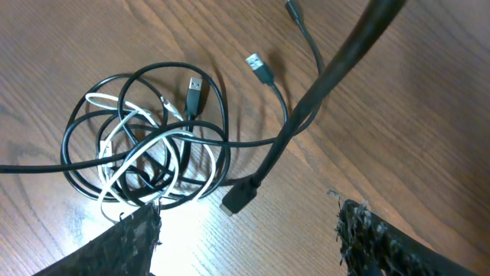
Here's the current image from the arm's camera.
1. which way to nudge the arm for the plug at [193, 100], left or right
Left for the plug at [193, 100].
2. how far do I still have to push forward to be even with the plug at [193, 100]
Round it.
19 centimeters along the approach axis.
